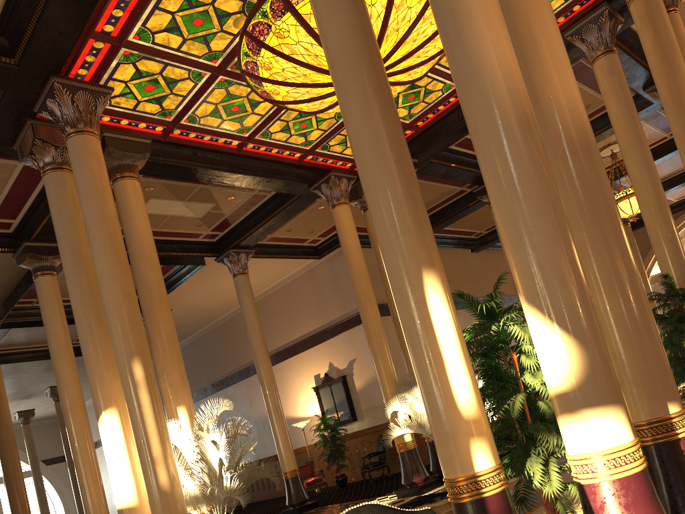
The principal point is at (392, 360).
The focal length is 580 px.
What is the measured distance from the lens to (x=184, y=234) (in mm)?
11964

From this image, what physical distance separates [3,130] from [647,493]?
785 centimetres

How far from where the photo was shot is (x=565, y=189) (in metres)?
3.63

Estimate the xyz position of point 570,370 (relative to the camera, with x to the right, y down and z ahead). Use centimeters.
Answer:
(90, 5, 287)

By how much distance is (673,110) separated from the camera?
22.1 feet

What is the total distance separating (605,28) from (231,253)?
8179mm

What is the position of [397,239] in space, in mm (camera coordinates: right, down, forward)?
(46, -732, 3506)

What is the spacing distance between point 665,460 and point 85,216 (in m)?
6.15

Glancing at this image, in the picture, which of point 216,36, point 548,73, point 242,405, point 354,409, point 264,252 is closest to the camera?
point 548,73

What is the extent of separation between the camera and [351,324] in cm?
1564

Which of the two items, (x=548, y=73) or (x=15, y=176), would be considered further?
(x=15, y=176)

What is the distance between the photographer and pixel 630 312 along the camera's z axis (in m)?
3.48

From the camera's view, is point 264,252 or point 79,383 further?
point 264,252

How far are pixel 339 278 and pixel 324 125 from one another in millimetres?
6635

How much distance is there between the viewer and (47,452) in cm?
2946

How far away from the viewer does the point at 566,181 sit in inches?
142

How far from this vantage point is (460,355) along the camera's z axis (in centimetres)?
346

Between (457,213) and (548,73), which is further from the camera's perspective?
(457,213)

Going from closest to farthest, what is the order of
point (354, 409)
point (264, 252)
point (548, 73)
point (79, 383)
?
1. point (548, 73)
2. point (79, 383)
3. point (264, 252)
4. point (354, 409)

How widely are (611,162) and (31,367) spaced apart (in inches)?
725

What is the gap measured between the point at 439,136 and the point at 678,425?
825 cm

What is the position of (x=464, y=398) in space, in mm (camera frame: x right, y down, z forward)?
(449, 221, 3402)

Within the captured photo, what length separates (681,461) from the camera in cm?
339
